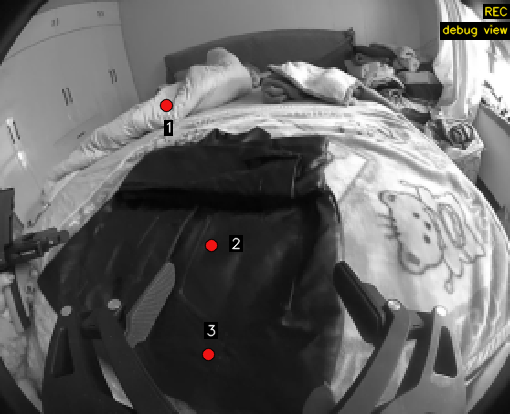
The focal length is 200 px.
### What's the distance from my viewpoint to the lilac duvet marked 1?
Somewhere near 85.8 centimeters.

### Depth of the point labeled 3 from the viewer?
Roughly 14.4 centimeters.

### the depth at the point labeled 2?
I'd say 23.9 centimeters.

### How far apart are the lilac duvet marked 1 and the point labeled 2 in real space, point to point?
95.4 centimeters or so.

